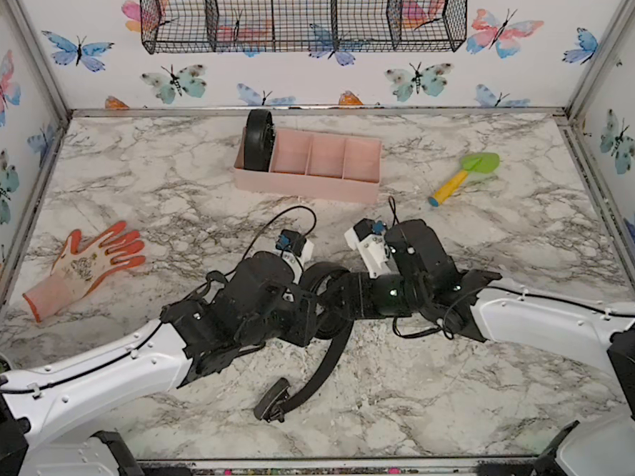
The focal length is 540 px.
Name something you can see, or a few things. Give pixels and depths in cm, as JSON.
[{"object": "green yellow toy shovel", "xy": [478, 164], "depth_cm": 111.7}, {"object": "pink compartment storage tray", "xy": [314, 164], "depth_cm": 114.4}]
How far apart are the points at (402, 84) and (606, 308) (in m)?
0.787
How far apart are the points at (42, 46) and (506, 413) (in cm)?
110.0
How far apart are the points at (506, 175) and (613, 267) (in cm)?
25.8
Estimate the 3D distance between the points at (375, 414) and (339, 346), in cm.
11.7
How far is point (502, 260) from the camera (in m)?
0.995
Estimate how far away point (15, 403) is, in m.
0.444
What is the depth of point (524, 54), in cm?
116.3
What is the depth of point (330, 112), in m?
1.257
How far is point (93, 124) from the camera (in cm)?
121.6
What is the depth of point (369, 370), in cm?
86.8
